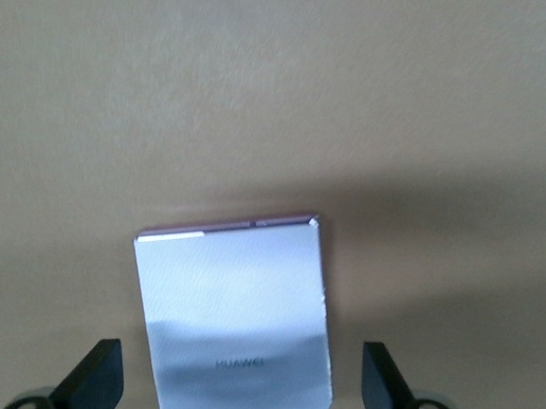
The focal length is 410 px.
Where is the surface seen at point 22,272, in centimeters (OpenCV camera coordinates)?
(-11.6, 3.1, 18.9)

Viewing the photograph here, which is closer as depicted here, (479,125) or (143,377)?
(479,125)

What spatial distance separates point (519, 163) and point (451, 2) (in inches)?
2.75

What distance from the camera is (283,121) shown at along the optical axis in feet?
0.557

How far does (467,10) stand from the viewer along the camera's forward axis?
6.25 inches

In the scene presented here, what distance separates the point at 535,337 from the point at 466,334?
30 millimetres

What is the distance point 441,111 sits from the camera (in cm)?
16.5

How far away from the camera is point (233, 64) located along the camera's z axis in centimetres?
16.8

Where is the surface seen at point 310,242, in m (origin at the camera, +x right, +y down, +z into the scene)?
(0.015, 0.015, 0.160)

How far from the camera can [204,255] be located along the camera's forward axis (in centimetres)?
16.3

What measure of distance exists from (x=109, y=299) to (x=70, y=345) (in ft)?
0.103

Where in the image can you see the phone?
(234, 318)

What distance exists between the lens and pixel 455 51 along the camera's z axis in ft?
0.529

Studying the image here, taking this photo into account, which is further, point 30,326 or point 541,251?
point 30,326

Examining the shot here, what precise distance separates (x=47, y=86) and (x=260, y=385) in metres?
0.156

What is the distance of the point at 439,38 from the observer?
161 millimetres

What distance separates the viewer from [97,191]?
0.592 ft
